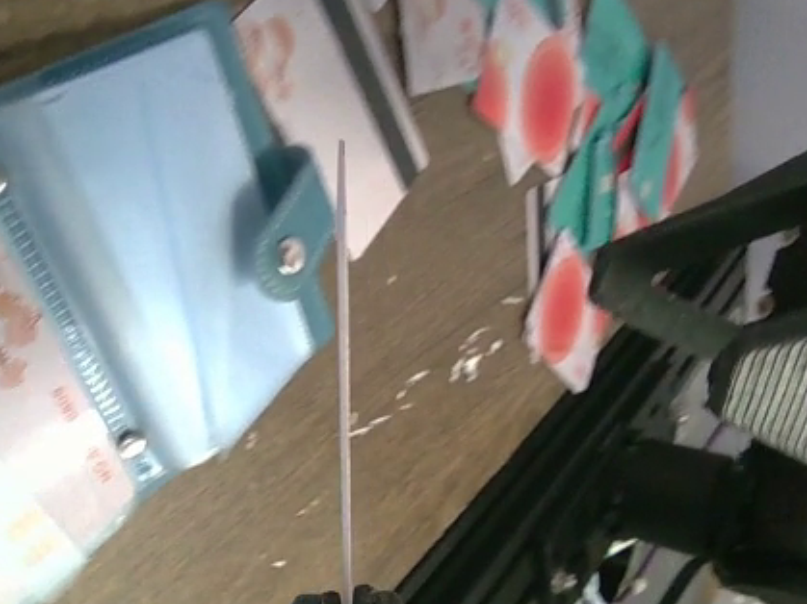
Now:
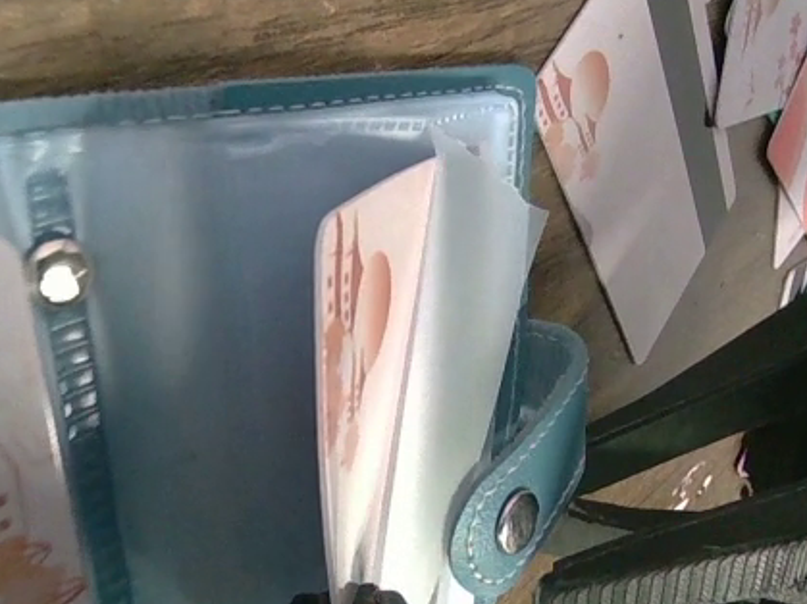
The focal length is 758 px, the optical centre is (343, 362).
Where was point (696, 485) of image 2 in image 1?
[484, 346]
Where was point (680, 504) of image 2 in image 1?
[473, 361]
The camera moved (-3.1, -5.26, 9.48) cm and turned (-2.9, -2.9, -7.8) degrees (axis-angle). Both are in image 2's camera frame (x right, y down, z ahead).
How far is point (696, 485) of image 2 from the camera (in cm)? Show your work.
Match in image 1: (484, 346)
Lens distortion: small
With the camera's turn undone = (484, 346) rotated by (2.9, 2.9, 7.8) degrees = (528, 329)
Shift in x = 528 − 696 = -168 px
Pixels from centre = 528 − 343 = 185 px
Depth = (focal length × move right − pixels from centre × move ahead) ÷ shift = (758 × (-3.1) − 185 × 9.48) ÷ (-168) = (-2349.8 − 1753.8) ÷ (-168) = -4103.6 ÷ (-168) = 24.4 cm
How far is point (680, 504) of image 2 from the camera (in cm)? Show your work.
Match in image 1: (473, 361)
Lens distortion: small
With the camera's turn undone = (473, 361) rotated by (2.9, 2.9, 7.8) degrees = (514, 343)
Shift in x = 514 − 680 = -166 px
Pixels from centre = 514 − 343 = 171 px
Depth = (focal length × move right − pixels from centre × move ahead) ÷ shift = (758 × (-3.1) − 171 × 9.48) ÷ (-166) = (-2349.8 − 1621.08) ÷ (-166) = -3970.88 ÷ (-166) = 23.9 cm
